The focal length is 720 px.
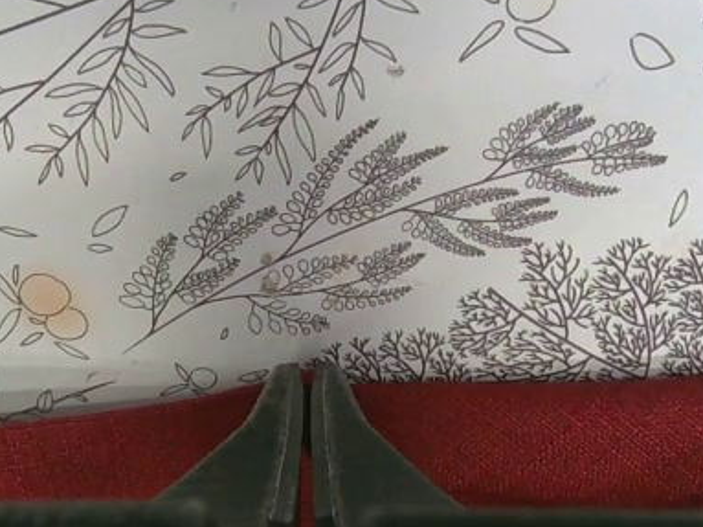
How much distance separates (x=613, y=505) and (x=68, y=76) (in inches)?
5.46

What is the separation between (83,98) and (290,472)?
3.02 inches

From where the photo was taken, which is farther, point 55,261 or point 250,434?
point 55,261

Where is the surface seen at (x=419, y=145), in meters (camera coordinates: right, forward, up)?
(0.012, 0.134, 0.021)

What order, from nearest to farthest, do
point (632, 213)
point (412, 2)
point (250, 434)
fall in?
point (250, 434) → point (412, 2) → point (632, 213)

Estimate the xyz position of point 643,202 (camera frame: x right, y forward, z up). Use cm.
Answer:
(5.6, 14.3, 1.2)

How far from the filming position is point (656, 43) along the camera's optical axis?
12.9 cm

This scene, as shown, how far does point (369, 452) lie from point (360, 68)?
6.7 centimetres

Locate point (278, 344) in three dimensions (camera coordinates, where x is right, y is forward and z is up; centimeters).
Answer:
(-1.5, 15.0, -1.7)

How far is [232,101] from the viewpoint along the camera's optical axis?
5.03 inches

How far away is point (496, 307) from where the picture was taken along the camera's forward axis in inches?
5.92

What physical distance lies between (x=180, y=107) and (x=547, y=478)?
10.6cm

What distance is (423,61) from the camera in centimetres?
12.7

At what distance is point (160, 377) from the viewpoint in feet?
0.497

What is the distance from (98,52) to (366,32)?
4.6 centimetres

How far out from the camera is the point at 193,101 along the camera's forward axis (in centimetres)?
12.7

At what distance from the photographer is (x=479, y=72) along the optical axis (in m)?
0.129

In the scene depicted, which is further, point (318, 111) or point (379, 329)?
point (379, 329)

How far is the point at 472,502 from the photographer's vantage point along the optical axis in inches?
6.04

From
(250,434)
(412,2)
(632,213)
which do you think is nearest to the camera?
(250,434)

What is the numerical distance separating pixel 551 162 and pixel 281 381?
0.065m

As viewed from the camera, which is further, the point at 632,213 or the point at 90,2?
the point at 632,213

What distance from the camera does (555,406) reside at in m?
0.155
